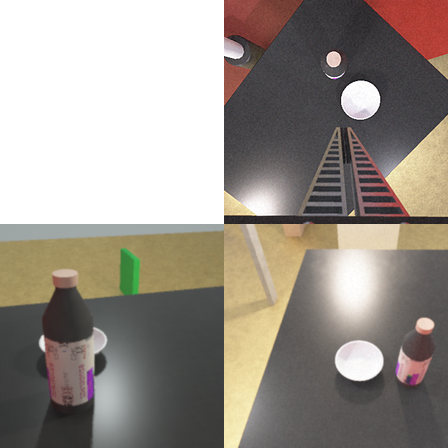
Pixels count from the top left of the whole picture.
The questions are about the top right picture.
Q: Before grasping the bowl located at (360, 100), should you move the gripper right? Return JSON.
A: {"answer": true}
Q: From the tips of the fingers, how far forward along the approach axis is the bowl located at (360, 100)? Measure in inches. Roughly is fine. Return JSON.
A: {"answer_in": 16}
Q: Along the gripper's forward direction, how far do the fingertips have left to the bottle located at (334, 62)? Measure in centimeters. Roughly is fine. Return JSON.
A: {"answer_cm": 27}
